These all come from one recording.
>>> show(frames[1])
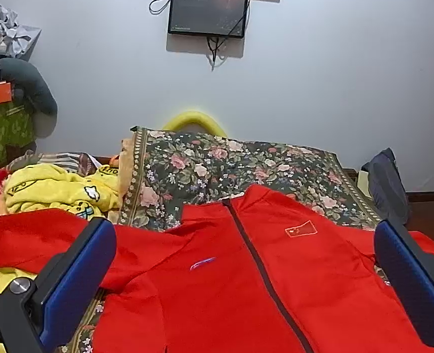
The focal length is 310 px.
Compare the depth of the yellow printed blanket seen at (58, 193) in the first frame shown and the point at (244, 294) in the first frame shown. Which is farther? The yellow printed blanket seen at (58, 193) in the first frame shown
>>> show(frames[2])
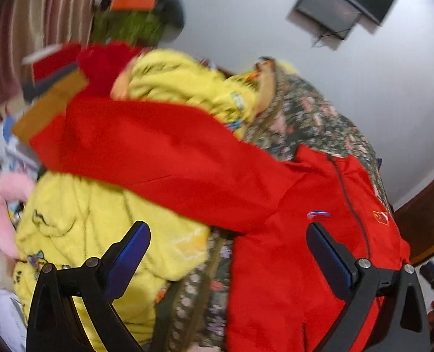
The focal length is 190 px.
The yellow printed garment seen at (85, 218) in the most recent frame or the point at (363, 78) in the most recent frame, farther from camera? The point at (363, 78) in the most recent frame
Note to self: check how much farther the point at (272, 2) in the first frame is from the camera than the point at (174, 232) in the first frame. 0.692m
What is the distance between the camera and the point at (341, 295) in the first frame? 0.430m
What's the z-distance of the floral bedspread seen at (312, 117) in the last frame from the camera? 0.519m
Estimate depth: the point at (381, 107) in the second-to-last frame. 1.648m
